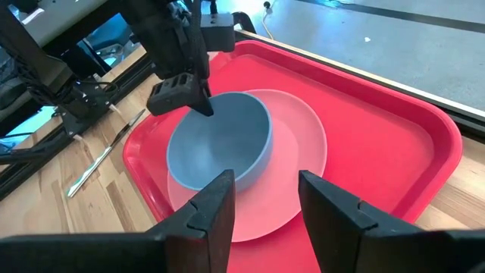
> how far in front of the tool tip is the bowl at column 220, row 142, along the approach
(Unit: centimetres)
25.8 centimetres
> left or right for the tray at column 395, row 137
Right
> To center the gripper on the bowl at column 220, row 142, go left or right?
Left
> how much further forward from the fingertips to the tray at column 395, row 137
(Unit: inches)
7.9 inches
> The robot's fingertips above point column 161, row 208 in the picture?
Yes
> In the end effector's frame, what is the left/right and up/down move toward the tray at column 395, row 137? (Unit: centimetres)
Right by 18.1 centimetres, then down by 5.5 centimetres
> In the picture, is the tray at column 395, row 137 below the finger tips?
No
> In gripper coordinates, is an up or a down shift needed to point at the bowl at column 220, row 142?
Down
